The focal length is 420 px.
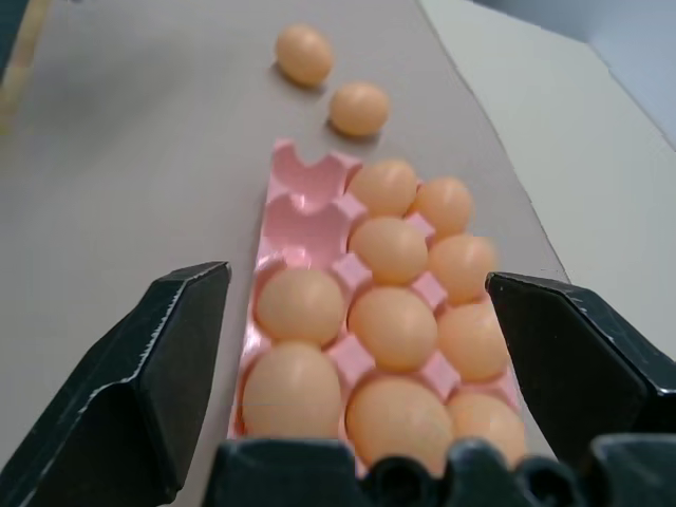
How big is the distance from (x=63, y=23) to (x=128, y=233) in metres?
0.18

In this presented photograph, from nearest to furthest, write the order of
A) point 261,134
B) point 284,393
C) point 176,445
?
point 176,445 < point 284,393 < point 261,134

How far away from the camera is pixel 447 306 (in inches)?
9.03

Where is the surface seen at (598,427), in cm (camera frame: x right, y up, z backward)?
(4.3, -2.8, -6.6)

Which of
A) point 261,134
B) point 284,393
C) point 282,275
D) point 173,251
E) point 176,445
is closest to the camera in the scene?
point 176,445

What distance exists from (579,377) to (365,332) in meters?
0.12

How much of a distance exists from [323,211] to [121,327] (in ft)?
0.58

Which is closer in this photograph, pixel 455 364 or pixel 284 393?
pixel 284 393

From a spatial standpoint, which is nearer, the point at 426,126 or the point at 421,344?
the point at 421,344

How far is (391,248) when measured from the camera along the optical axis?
0.21 m

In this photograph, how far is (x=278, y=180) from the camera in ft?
0.84

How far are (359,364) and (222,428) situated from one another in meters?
0.07

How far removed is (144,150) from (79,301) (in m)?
0.10

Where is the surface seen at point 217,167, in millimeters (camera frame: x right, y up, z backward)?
(-72, 54, -261)

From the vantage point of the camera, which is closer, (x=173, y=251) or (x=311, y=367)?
(x=311, y=367)

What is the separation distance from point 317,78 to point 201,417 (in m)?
0.31

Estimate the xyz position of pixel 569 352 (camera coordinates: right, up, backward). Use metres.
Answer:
(0.042, -0.017, -0.072)

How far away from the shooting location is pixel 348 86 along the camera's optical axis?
1.030ft

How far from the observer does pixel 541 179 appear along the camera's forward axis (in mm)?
406

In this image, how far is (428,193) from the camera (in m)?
0.27

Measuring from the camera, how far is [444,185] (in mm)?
268

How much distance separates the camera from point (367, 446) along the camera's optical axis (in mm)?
163

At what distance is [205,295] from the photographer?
0.08m
